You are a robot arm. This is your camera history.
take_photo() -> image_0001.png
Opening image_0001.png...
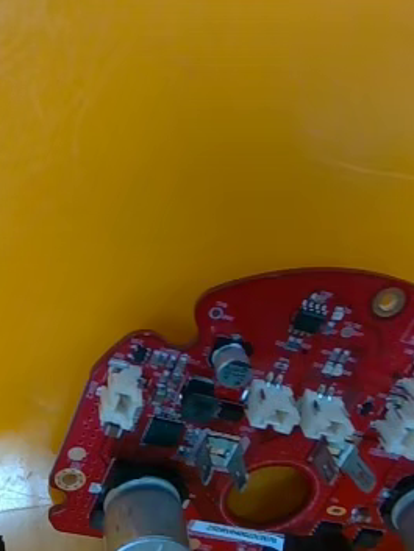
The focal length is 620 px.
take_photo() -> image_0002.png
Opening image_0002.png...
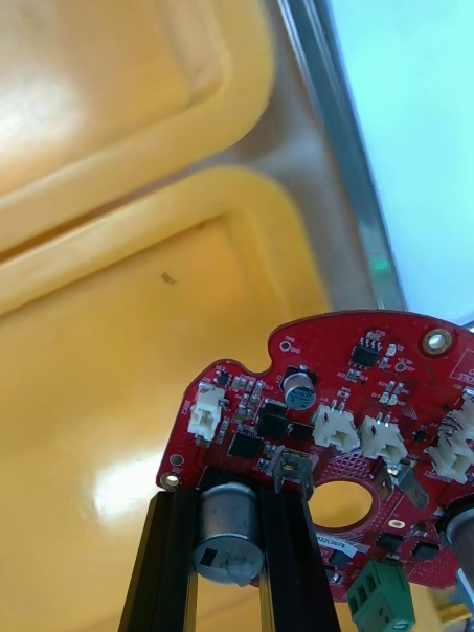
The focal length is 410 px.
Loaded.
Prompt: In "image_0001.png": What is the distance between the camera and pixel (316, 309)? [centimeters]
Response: 11.0 centimeters

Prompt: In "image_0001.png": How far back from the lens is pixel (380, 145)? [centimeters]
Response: 11.9 centimeters

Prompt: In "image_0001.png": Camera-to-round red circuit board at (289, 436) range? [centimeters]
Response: 12.2 centimeters

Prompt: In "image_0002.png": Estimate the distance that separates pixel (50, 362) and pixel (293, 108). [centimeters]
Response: 17.2 centimeters

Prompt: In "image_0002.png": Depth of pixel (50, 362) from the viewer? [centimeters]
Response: 21.1 centimeters

